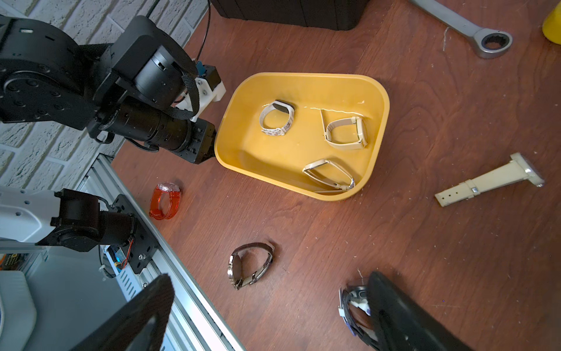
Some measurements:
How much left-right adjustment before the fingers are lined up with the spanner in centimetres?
Roughly 29 centimetres right.
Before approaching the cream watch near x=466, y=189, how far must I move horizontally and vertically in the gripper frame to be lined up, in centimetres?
It's 22 centimetres right and 3 centimetres down in the gripper's frame.
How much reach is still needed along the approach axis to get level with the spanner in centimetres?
25 centimetres more.
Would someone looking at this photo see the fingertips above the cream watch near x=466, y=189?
No.
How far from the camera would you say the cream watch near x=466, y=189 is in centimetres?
Maybe 22 centimetres.
